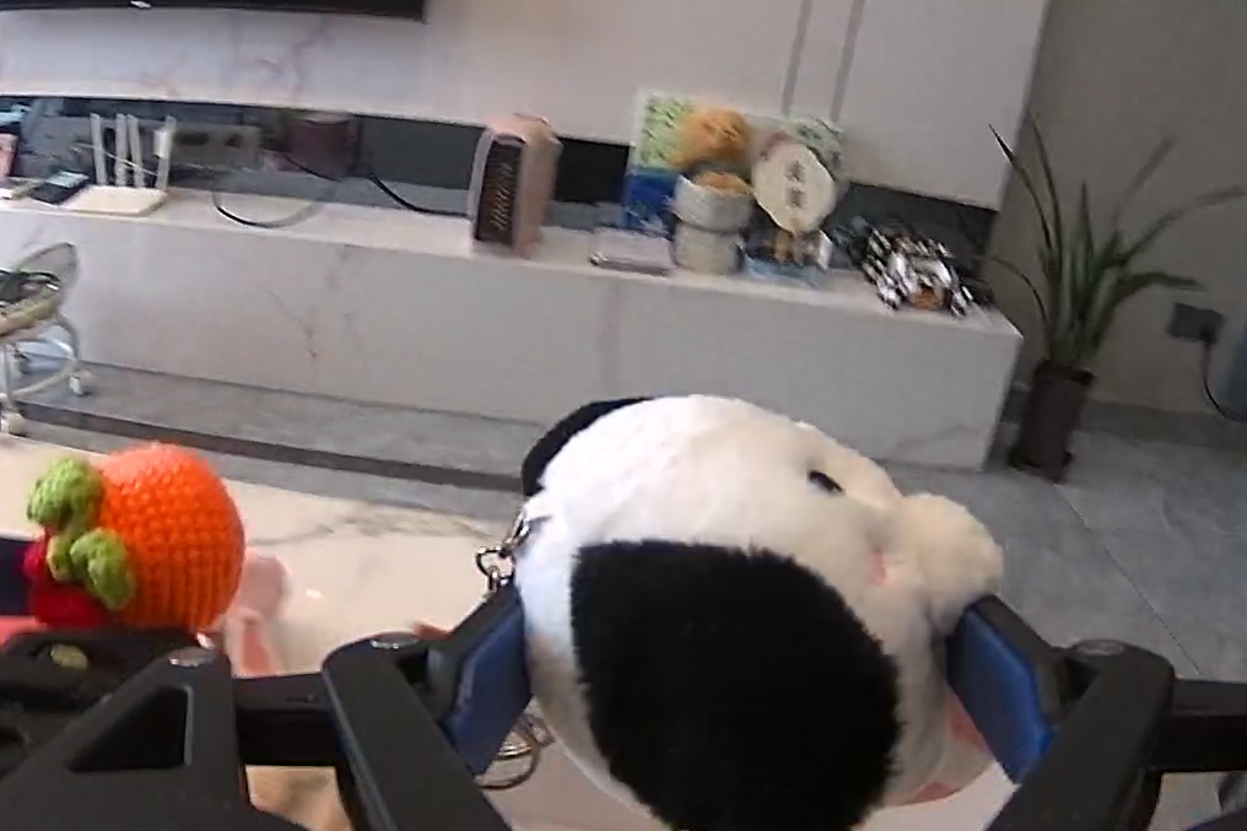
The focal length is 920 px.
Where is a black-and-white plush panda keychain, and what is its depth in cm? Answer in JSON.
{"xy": [744, 611], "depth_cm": 10.6}
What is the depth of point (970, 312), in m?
1.744
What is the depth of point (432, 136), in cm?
169.3
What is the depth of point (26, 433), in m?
1.226
